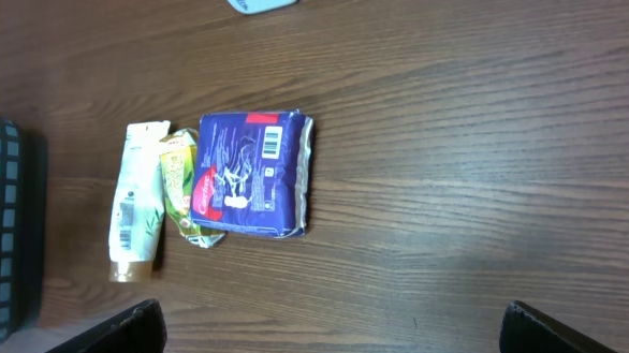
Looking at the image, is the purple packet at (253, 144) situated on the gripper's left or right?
Left.
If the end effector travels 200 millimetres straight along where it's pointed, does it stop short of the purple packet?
Yes.
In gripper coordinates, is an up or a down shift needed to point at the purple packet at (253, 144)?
Down.
